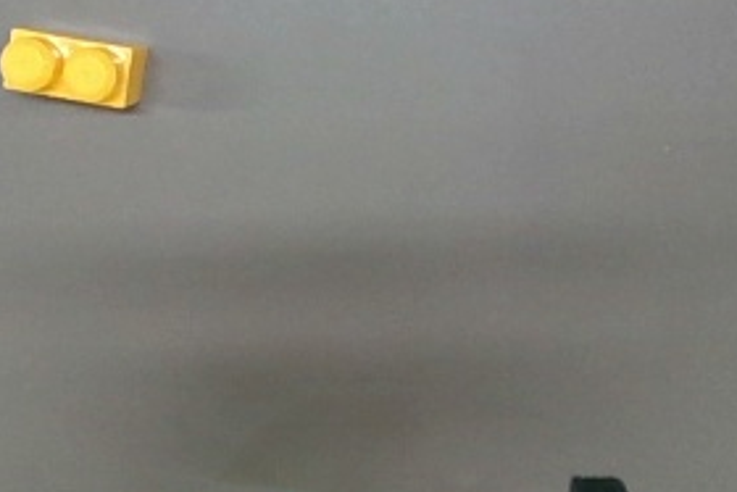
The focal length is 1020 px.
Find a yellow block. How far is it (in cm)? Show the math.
Position in the image: (85, 72)
Edges: (0, 57), (143, 79)
Span in the image = √((143 − 0)² + (79 − 57)²) = 145 px
Physical span ≈ 7.1 cm
Distance = focal length × physical span ÷ span in the image = 1020 × 7.1 ÷ 145 = 49.9 cm
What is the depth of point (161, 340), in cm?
55.9
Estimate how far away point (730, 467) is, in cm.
56.1
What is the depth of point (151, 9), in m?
0.545
